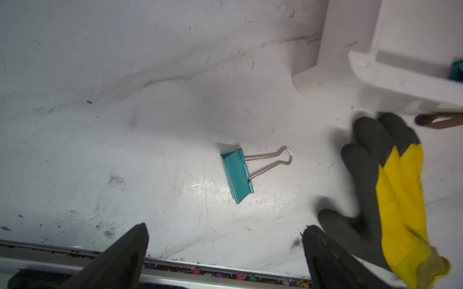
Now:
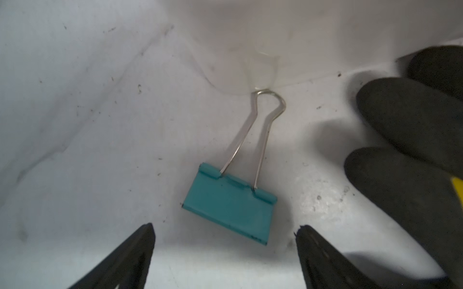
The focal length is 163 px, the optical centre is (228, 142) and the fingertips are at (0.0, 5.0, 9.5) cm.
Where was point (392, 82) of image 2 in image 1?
[372, 121]
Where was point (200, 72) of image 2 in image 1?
[291, 74]
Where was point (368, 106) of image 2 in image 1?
[359, 126]
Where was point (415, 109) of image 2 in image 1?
[376, 135]
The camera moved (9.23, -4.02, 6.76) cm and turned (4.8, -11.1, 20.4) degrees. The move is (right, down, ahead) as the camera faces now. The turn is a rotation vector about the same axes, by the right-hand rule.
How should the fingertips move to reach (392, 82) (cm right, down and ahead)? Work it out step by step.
In image 1: (372, 121)
Lens distortion: small
Corrected for the turn = (372, 121) rotated by (-4.8, 11.1, -20.4) degrees = (417, 67)
Shift in x = 417 - 392 = 25 px
Pixels from centre = 417 - 228 = 189 px
Depth = (focal length * move right - pixels from centre * move ahead) / shift = (163 * 9.23 - 189 * 6.76) / 25 = (1504.49 - 1277.64) / 25 = 226.85 / 25 = 9.1 cm
Right of the camera ~ 9.2 cm
Down from the camera ~ -3.1 cm
From the fingertips = (right, down, depth) - fingertips = (9.2, -3.1, 9.1) - (0.0, 5.0, 9.5) = (9.2, -8.1, -0.4) cm
Between the fingers? no
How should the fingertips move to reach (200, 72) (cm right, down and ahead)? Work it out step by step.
In image 1: (291, 74)
Lens distortion: small
Corrected for the turn = (291, 74) rotated by (-4.8, 11.1, -20.4) degrees = (299, 61)
Shift in x = 299 - 200 = 99 px
Pixels from centre = 299 - 228 = 71 px
Depth = (focal length * move right - pixels from centre * move ahead) / shift = (163 * 9.23 - 71 * 6.76) / 99 = (1504.49 - 479.96) / 99 = 1024.53 / 99 = 10.3 cm
Right of the camera ~ -1.7 cm
Down from the camera ~ -4.2 cm
From the fingertips = (right, down, depth) - fingertips = (-1.7, -4.2, 10.3) - (0.0, 5.0, 9.5) = (-1.7, -9.2, 0.8) cm
Between the fingers? no
